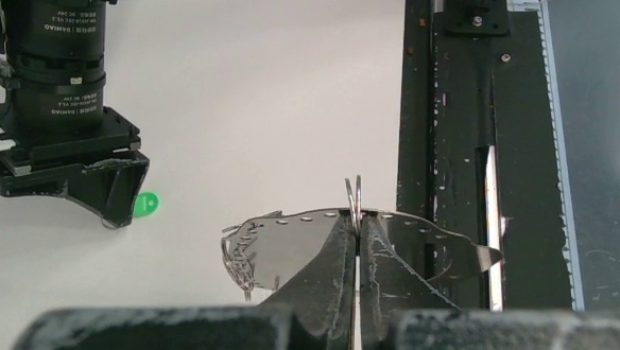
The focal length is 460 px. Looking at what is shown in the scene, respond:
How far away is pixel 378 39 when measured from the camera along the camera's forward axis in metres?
0.50

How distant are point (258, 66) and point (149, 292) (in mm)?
252

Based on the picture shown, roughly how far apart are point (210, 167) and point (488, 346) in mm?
444

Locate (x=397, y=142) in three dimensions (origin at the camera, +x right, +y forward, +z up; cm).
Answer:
(8.8, 44.9, 3.2)

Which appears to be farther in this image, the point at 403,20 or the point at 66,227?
the point at 403,20

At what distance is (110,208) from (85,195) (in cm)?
3.2

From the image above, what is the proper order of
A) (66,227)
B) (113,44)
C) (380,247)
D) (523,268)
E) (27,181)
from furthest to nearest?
(113,44) → (66,227) → (523,268) → (27,181) → (380,247)

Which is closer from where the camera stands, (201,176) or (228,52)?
(201,176)

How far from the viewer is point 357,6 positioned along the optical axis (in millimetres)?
525

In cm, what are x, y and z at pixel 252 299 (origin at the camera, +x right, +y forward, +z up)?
(-4.8, 40.1, -10.7)

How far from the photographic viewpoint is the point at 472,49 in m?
0.48

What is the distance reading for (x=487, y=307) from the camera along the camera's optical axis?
37.4cm

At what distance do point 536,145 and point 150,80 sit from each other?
408 mm

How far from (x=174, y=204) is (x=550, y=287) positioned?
34.9 cm

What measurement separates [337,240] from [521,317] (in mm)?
89

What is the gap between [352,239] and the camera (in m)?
0.12

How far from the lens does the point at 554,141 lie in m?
0.42

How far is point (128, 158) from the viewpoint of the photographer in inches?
14.80

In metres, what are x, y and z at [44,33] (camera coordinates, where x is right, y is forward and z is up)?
(-0.159, 0.293, 0.086)

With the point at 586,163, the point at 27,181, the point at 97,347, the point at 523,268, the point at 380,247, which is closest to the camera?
the point at 97,347

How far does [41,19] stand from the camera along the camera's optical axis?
28.8 cm

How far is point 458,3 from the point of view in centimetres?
49.5

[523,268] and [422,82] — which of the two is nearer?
[523,268]
